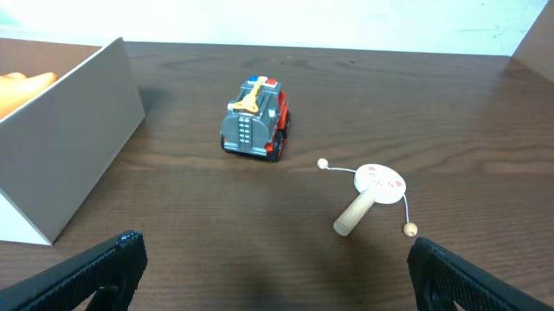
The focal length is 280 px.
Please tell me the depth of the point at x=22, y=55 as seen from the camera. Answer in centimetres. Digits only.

32.1

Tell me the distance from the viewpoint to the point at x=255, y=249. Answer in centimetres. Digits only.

22.7

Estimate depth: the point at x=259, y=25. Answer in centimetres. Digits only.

53.8

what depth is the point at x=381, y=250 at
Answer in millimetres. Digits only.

231

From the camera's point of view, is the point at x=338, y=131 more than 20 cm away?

Yes.

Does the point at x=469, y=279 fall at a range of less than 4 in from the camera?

Yes.

